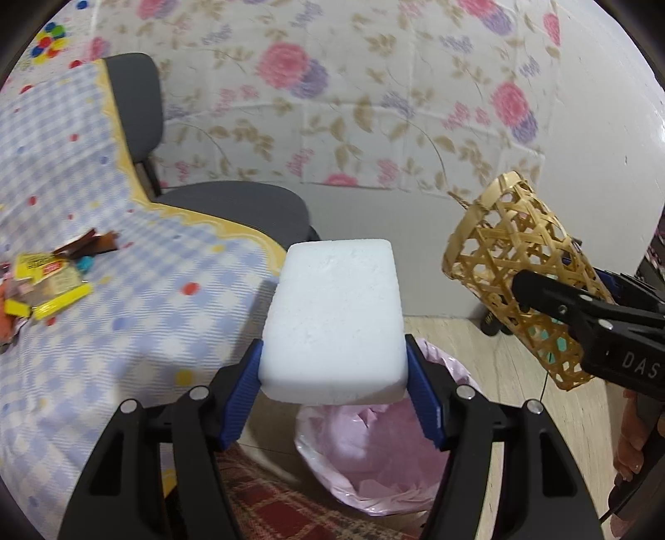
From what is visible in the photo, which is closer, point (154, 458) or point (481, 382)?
point (154, 458)

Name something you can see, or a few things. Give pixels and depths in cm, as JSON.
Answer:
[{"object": "grey chair", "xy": [233, 207], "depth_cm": 30.1}, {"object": "patterned rug", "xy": [290, 499], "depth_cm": 19.0}, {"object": "checked cloth", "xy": [124, 290], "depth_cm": 18.3}, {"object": "basket", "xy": [516, 266], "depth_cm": 11.7}, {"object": "pink bag", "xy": [374, 448], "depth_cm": 36.5}, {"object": "white foam block", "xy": [336, 315], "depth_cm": 12.0}]

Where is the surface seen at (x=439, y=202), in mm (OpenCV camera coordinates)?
(257, -185, 551)

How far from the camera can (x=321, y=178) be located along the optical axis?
21.21 inches

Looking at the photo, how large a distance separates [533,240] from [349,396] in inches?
5.01

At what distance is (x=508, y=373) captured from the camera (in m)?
0.632

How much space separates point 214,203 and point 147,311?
0.198 m

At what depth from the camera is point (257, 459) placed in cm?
45.8

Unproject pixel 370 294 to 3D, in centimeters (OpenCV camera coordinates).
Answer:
(2.0, 0.7, 12.9)

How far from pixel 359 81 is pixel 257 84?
21.0 centimetres

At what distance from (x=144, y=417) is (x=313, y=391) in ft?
0.225

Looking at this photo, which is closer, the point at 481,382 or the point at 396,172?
the point at 396,172

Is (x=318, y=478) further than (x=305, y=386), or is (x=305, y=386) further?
(x=318, y=478)

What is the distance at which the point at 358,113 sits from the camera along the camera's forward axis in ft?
1.436

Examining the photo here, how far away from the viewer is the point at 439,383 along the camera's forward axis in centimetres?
7.9

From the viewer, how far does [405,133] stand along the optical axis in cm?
45.7

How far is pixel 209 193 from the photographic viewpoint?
348 mm

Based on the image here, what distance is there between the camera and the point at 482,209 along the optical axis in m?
0.128
